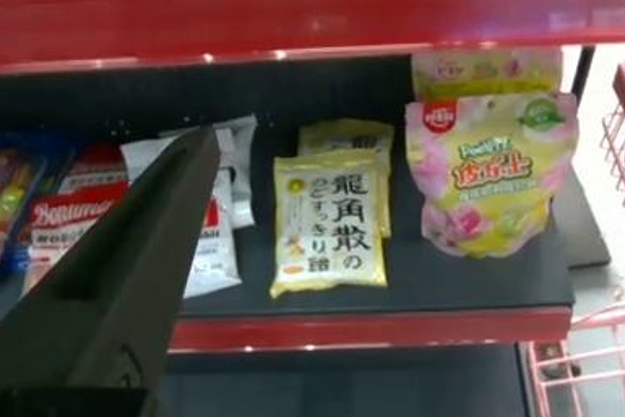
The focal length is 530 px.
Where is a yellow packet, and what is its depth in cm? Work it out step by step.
Pixel: (325, 184)
Edges: (276, 226), (375, 219)
Size in pixels = sqrt((375 - 276)^2 + (226 - 219)^2) = 99 px
Actual size ≈ 11.9 cm
Depth = focal length * actual size / size in pixels = 530 * 11.9 / 99 = 63.7 cm
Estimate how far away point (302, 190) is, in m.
0.667
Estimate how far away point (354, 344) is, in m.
0.604
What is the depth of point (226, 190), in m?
0.660
